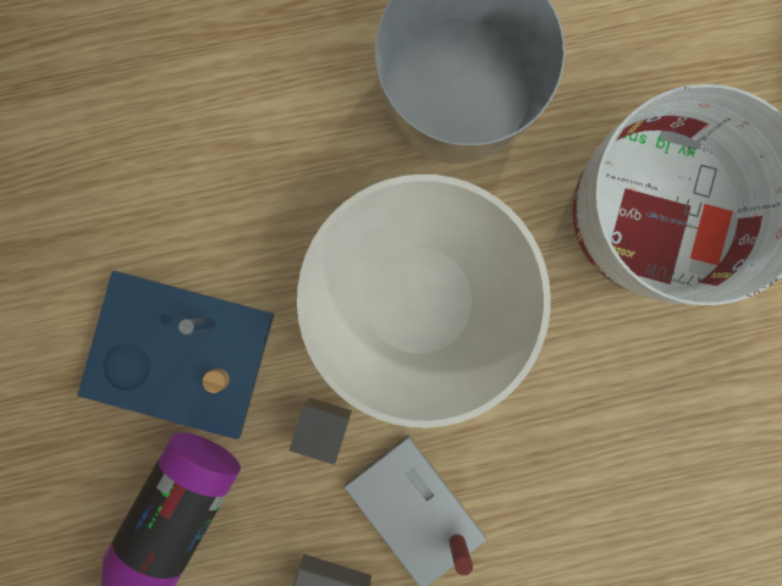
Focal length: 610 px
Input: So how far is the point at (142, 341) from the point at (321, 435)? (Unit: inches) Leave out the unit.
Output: 5.1
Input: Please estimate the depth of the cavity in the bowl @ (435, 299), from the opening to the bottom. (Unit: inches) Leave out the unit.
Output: 2.4
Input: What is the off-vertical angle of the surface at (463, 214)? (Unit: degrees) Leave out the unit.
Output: 26
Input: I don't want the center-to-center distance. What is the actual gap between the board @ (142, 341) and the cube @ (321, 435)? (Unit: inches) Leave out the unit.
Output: 1.4
